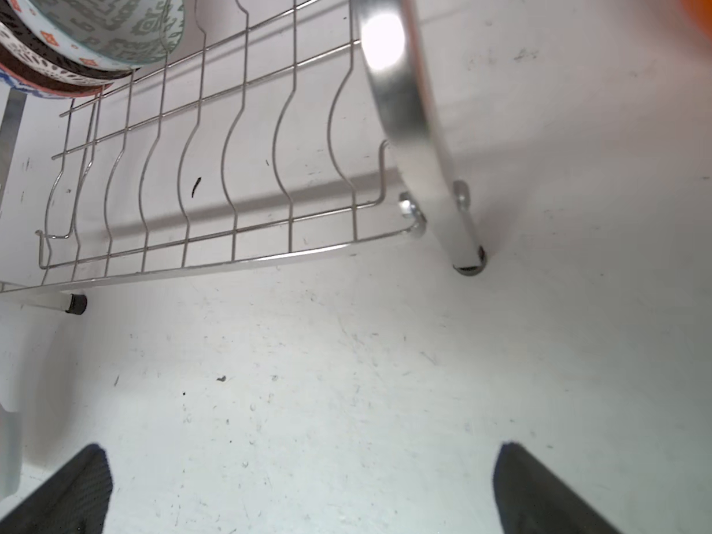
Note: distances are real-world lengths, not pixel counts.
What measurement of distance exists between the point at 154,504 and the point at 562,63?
33.7cm

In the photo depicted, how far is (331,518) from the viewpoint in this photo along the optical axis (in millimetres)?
207

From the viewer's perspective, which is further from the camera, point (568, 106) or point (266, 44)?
point (266, 44)

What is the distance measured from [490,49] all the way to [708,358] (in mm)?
166

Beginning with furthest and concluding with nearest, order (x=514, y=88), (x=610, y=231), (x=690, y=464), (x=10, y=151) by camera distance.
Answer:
(x=10, y=151) > (x=514, y=88) > (x=610, y=231) > (x=690, y=464)

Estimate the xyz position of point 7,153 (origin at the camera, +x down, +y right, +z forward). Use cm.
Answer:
(-7.8, -25.9, 25.1)

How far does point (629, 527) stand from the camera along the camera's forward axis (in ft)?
0.562

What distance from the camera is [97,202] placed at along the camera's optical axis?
321mm

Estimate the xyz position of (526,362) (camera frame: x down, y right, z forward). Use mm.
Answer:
(39, 75, 192)

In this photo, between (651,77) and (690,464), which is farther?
(651,77)

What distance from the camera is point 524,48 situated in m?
0.217

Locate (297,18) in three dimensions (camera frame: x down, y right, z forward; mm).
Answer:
(-173, -44, 275)

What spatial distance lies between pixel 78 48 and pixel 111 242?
0.151 m

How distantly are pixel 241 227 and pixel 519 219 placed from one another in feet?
0.551

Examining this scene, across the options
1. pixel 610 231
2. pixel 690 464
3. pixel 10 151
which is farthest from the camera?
pixel 10 151

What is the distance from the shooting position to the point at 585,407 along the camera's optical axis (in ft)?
0.597

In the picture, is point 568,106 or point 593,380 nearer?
point 593,380

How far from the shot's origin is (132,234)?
297 millimetres

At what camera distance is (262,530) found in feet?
0.715

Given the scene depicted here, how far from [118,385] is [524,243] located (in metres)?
0.282

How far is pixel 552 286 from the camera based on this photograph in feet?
0.637

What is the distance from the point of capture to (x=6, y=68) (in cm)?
21.1
